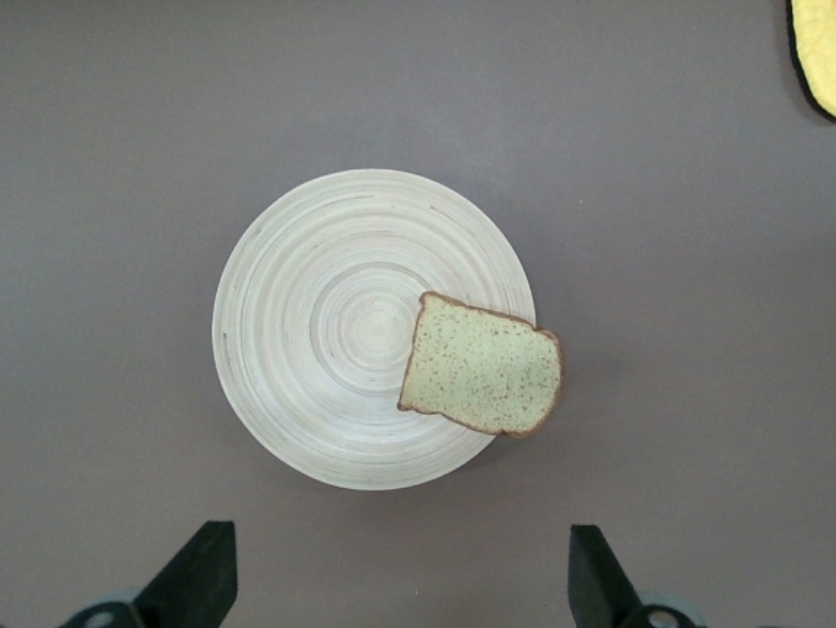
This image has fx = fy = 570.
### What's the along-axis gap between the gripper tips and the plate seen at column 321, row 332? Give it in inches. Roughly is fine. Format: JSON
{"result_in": 15}

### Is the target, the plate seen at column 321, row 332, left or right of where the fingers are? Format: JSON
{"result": "left"}

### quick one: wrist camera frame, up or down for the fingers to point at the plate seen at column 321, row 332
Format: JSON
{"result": "up"}

